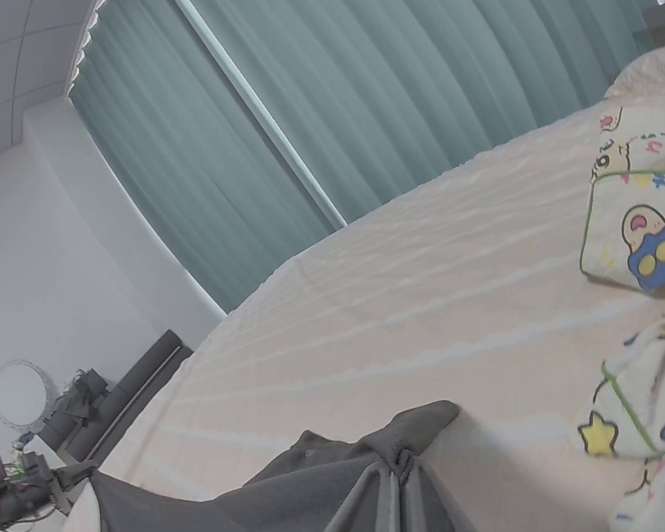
**Which is nearer in depth, the point at (619, 441) or the point at (151, 489)?**
point at (619, 441)

**Out of the point at (413, 391) and the point at (278, 153), which is closer in?**
point at (413, 391)

**What's the depth of the point at (235, 171) in this frame, in cm? Digits only.**
176.2

**Depth of the point at (358, 371) from the viewer, in cm? Digits only.**
26.7

**Please tell me the depth of the point at (240, 472) as seen from the camera. (Unit: cm) Digits only.**
25.0

**Between the point at (240, 472) and the point at (278, 153), how far is it, in cm? Digits only.**
159.2

